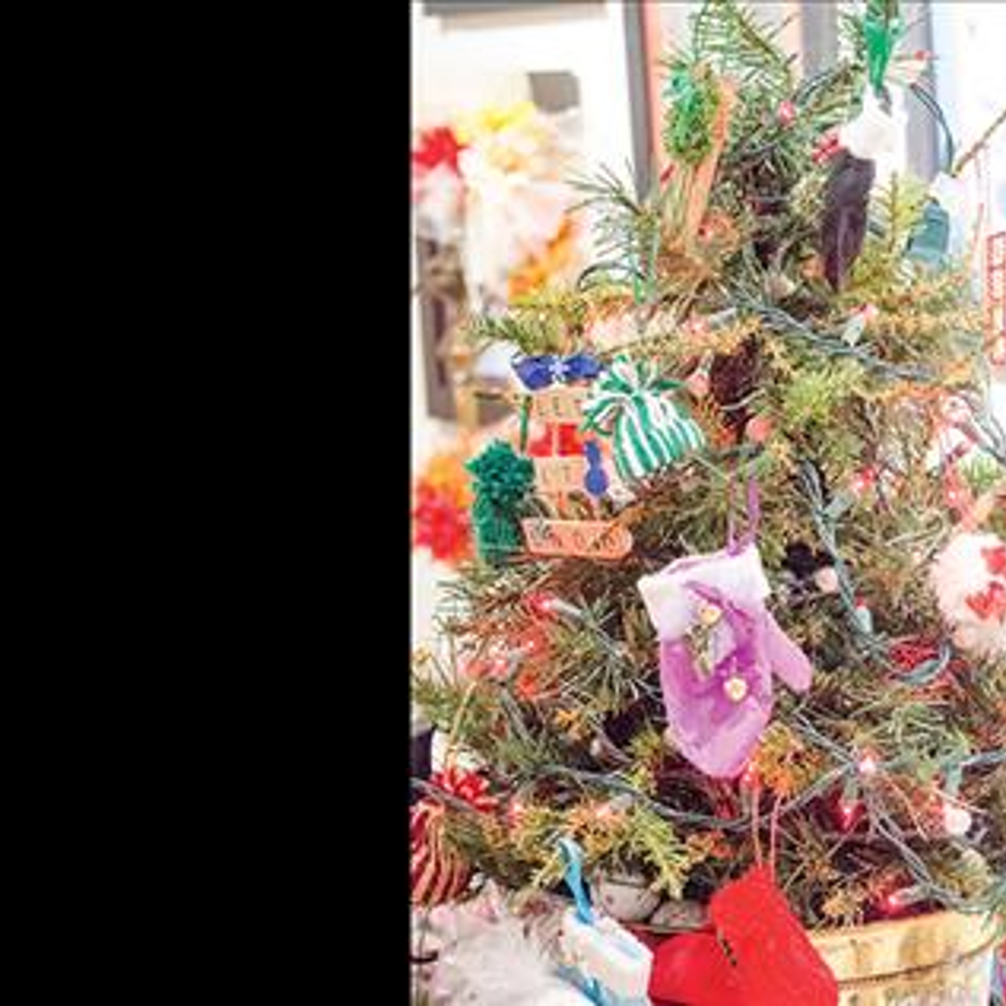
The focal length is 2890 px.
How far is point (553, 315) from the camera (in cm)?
157.9
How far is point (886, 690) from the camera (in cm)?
155.1
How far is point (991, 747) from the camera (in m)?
1.586
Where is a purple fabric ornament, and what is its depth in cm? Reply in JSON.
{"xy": [718, 655], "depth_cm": 151.6}
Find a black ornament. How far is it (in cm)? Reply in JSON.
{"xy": [845, 217], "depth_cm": 154.6}
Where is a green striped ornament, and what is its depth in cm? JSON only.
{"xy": [639, 417], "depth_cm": 152.8}
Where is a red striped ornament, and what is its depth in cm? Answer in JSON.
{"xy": [436, 845], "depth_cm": 162.5}
